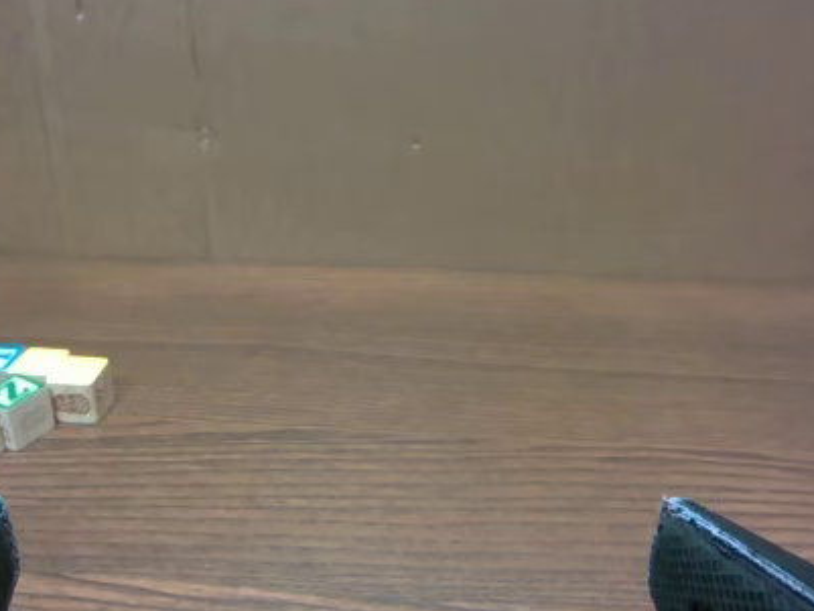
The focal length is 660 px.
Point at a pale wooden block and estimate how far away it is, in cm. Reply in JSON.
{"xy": [80, 382], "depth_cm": 40.4}
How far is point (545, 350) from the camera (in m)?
0.497
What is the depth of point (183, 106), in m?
0.588
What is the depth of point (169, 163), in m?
0.613
